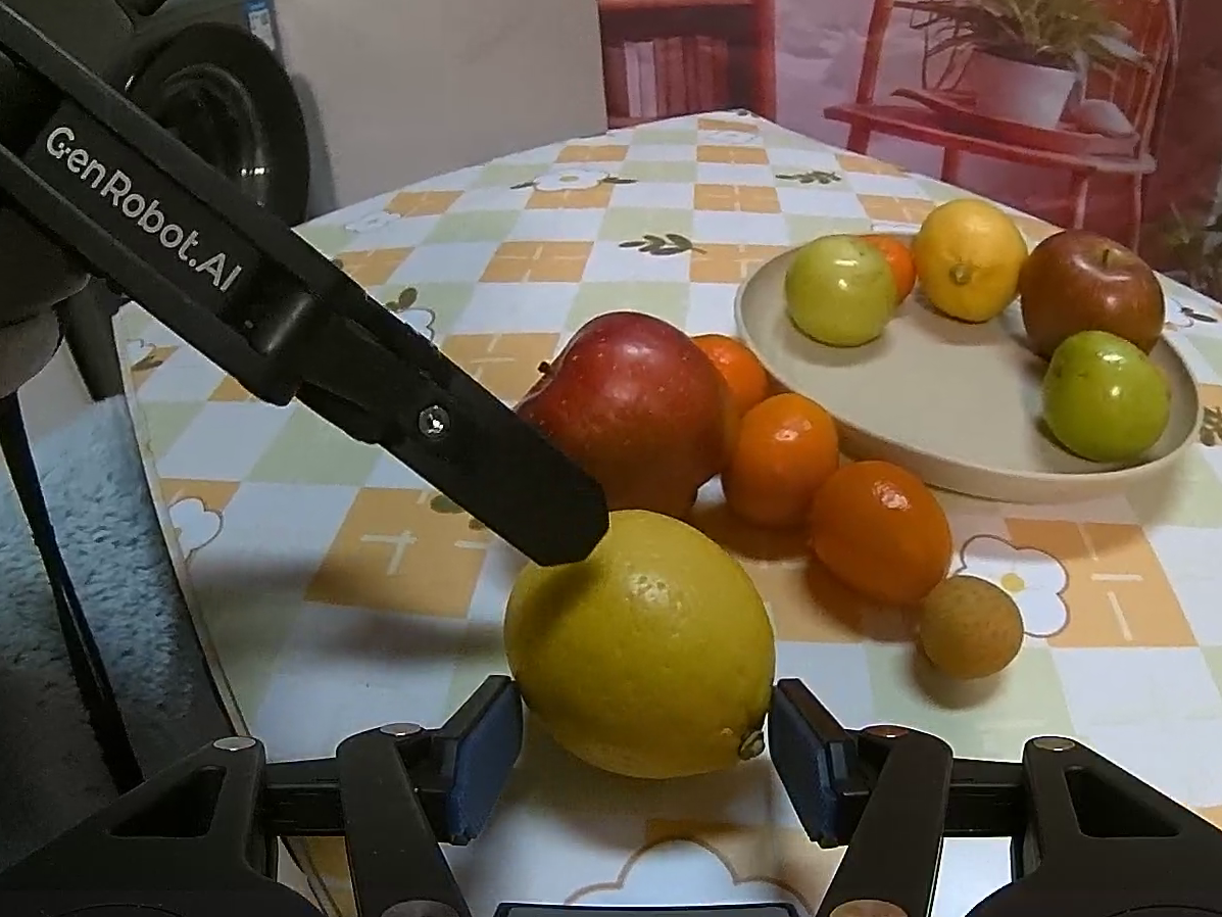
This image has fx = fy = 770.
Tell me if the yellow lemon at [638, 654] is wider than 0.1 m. No.
